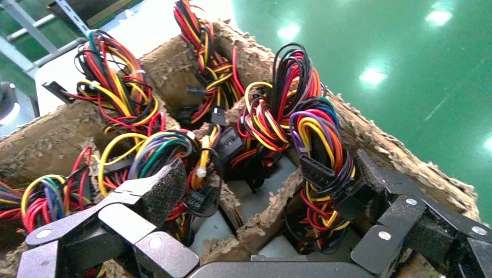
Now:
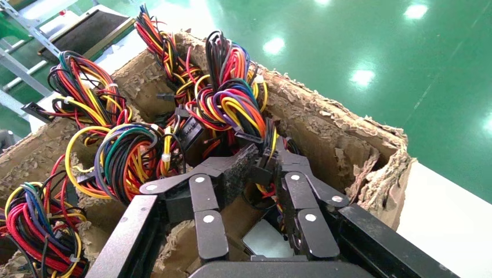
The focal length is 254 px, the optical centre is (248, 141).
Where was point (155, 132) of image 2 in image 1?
[191, 141]
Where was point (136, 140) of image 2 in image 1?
[174, 152]
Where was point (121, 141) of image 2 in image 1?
[160, 153]
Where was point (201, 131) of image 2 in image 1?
[241, 146]
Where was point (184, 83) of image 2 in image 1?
[216, 79]
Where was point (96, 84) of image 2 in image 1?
[122, 67]
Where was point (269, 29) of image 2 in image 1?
[289, 15]
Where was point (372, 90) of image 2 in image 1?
[385, 95]
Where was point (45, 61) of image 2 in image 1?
[53, 16]
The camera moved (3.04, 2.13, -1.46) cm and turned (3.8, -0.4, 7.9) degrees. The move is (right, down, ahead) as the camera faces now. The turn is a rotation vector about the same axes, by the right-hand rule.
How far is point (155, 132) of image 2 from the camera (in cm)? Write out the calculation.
Same point in image 1: (191, 141)
Lens distortion: small
With the camera's turn undone = (191, 141) rotated by (-3.8, 0.4, -7.9) degrees = (194, 166)
Shift in x = 194 - 155 = 39 px
Pixels from centre = 194 - 248 = -54 px
Depth = (focal length × move right - pixels from centre × move ahead) / shift = (254 × 3.04 - (-54) × (-1.46)) / 39 = (772.16 - 78.84) / 39 = 693.32 / 39 = 17.8 cm
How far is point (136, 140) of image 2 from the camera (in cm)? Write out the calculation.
Same point in image 1: (174, 152)
Lens distortion: small
With the camera's turn undone = (174, 152) rotated by (-3.8, 0.4, -7.9) degrees = (179, 179)
Shift in x = 179 - 136 = 43 px
Pixels from centre = 179 - 248 = -69 px
Depth = (focal length × move right - pixels from centre × move ahead) / shift = (254 × 3.04 - (-69) × (-1.46)) / 43 = (772.16 - 100.74) / 43 = 671.42 / 43 = 15.6 cm
